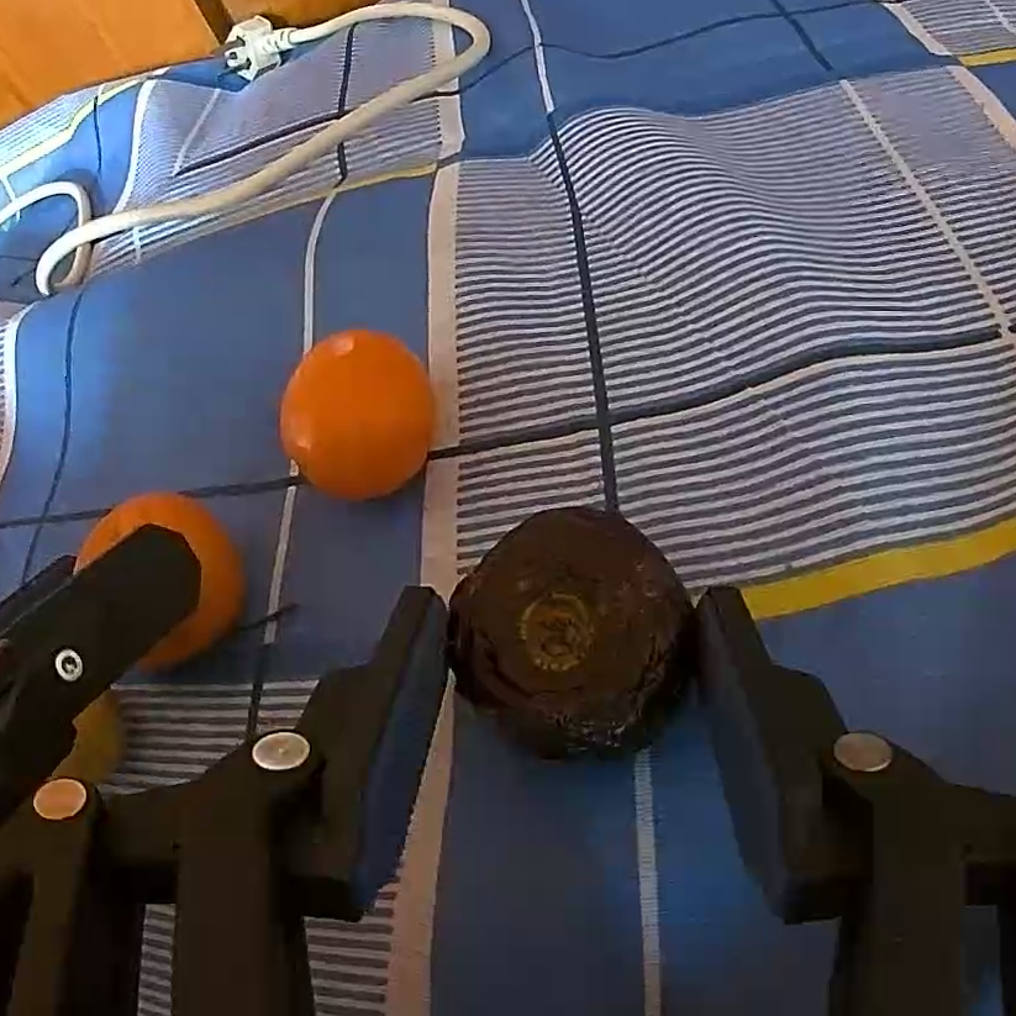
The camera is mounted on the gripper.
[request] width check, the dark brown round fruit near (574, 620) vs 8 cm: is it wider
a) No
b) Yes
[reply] a
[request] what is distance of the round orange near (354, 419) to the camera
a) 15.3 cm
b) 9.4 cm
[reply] a
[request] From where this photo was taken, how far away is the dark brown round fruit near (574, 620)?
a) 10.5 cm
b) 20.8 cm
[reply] a
